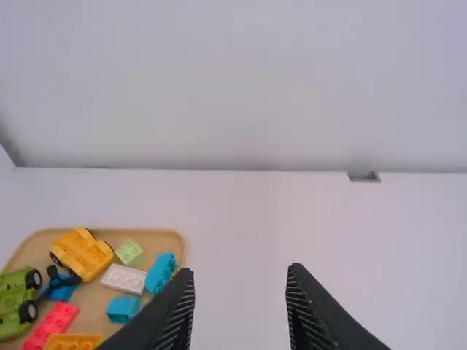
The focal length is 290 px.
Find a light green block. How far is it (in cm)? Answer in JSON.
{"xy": [129, 252], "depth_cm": 43.3}
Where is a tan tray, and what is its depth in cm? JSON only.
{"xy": [149, 238], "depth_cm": 47.4}
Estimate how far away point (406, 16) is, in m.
0.443
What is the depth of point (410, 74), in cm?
50.1
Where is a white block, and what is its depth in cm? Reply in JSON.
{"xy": [125, 278], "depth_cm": 40.7}
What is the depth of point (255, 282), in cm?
42.1
